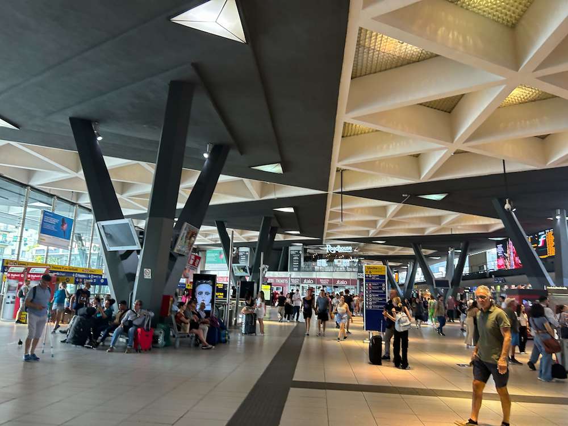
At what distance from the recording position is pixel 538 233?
25578 mm

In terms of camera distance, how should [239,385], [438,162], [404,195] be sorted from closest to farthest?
[239,385], [438,162], [404,195]

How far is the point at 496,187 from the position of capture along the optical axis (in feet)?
52.0

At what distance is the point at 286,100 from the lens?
9.44 metres

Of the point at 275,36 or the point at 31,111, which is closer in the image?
the point at 275,36

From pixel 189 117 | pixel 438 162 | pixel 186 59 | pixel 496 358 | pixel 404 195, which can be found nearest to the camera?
pixel 496 358

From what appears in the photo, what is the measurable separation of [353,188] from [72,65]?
11927 mm

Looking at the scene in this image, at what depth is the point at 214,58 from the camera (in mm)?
7863

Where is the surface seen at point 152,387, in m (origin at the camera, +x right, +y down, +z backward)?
(-1.88, 2.50, -5.68)

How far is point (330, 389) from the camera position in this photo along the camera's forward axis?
6.16 metres

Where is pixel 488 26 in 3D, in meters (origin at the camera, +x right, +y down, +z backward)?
(3.89, -3.54, -7.54)

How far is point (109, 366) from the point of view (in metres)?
7.20

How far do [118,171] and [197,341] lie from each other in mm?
10638

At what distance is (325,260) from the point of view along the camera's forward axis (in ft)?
151

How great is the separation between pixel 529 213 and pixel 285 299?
556 inches

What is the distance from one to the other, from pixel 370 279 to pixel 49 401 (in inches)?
422

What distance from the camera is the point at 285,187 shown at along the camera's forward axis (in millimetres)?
18938

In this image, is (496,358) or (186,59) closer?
(496,358)

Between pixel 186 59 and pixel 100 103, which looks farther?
pixel 100 103

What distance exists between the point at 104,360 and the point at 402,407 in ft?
18.5

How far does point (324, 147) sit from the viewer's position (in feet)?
40.4

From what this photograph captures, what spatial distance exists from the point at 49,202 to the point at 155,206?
17.3 metres

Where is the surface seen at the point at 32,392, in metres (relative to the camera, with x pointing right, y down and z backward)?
(-3.24, 2.31, -5.11)
